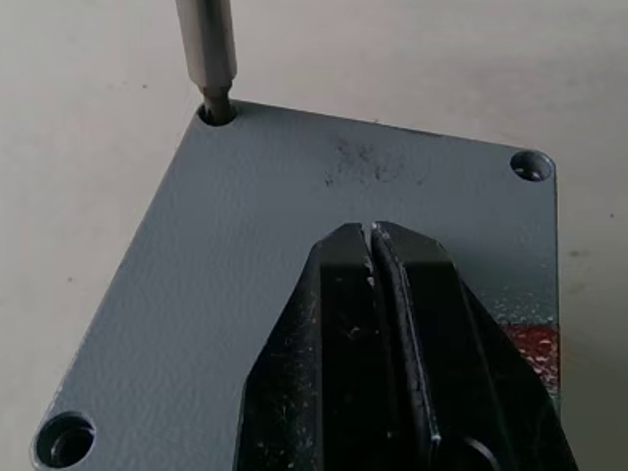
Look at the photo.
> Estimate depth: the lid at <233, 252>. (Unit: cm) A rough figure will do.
11 cm or so.
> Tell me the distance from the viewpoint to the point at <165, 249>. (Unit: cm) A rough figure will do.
About 11 cm.
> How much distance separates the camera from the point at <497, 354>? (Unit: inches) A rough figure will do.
Somewhere near 3 in.
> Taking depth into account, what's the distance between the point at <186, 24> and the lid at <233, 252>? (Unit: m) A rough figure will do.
0.04 m
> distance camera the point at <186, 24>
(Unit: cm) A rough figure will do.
Roughly 10 cm from the viewpoint.
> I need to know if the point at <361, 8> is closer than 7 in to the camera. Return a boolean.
False
